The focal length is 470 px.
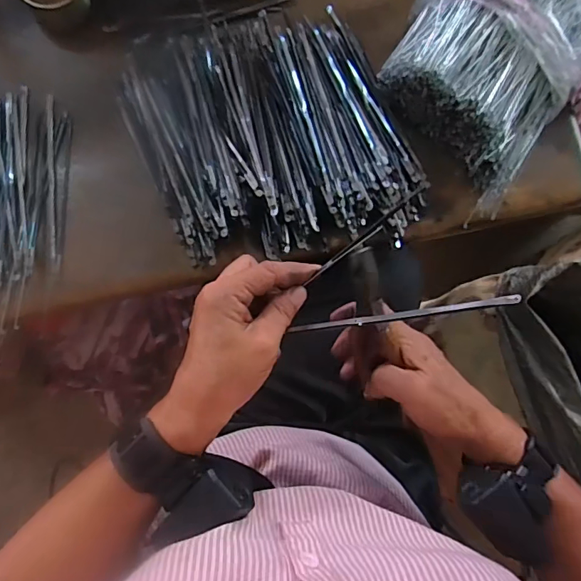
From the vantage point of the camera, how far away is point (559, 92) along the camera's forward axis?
485 millimetres

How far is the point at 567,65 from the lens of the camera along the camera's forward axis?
0.470 meters

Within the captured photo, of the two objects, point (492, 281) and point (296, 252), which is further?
point (492, 281)

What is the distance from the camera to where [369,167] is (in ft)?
1.483

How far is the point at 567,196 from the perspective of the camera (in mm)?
540

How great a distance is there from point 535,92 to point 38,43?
517 millimetres

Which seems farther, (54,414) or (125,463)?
(54,414)

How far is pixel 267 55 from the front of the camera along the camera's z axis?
45.4cm

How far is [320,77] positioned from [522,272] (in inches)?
14.60

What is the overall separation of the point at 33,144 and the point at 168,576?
42.4cm

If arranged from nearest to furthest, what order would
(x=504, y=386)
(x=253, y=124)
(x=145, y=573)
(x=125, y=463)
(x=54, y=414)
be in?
(x=145, y=573) → (x=125, y=463) → (x=253, y=124) → (x=504, y=386) → (x=54, y=414)

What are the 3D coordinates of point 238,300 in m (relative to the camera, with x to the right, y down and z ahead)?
(-0.033, 0.007, 0.299)

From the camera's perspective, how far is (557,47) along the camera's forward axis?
46.2 cm

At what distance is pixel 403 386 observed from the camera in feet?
1.119

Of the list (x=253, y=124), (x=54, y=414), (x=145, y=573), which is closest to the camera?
(x=145, y=573)

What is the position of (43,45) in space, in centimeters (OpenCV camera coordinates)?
(-26.6, -26.3, 48.9)

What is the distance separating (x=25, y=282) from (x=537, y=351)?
582mm

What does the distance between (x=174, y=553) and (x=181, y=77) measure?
41.9 cm

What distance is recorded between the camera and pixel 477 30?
1.482 feet

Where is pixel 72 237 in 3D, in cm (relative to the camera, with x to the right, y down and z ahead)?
(-22.2, -5.4, 46.6)

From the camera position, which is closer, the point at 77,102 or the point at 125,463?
the point at 125,463

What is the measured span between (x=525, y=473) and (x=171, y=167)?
39.1 cm

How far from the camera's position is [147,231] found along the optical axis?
1.556 feet
